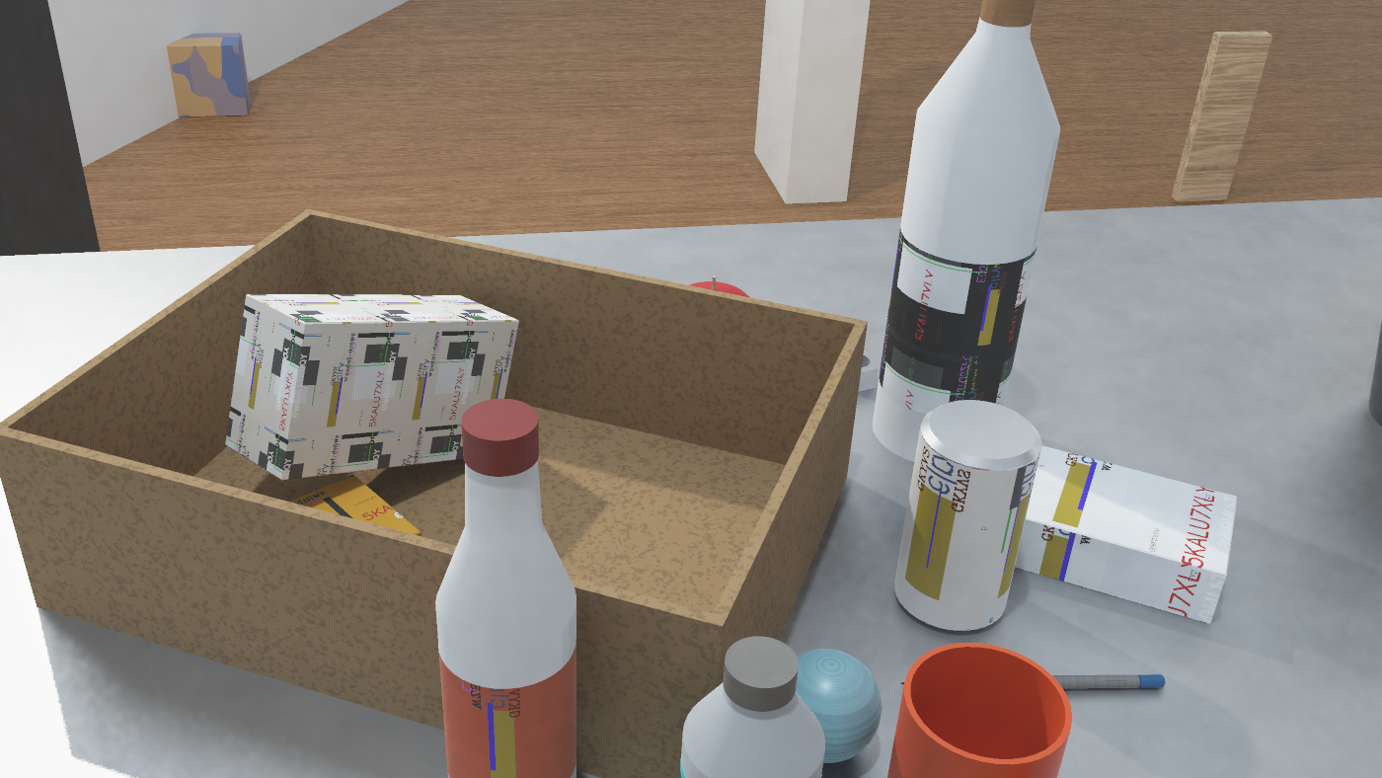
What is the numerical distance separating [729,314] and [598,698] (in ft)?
0.98

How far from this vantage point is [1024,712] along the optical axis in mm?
657

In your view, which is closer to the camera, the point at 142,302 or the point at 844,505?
the point at 844,505

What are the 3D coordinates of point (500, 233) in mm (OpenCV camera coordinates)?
(-462, -378, 3253)

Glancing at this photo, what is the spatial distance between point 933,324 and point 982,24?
18.8cm

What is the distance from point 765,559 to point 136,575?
336mm

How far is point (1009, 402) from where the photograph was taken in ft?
3.25

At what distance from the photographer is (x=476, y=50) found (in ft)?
14.41

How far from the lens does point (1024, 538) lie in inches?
32.03

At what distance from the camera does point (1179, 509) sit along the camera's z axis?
82.1 cm

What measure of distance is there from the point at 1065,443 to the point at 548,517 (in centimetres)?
37.2

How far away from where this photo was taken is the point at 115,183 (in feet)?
11.14

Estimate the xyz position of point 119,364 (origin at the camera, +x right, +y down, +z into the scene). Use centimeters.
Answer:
(-32.9, -1.4, 77.1)

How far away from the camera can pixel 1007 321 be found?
864 millimetres

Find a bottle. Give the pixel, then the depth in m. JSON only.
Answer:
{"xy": [967, 228], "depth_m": 0.821}

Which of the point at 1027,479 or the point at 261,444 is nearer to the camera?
the point at 1027,479

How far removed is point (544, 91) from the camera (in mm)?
4102

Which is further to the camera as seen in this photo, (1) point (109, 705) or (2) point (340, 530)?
(1) point (109, 705)
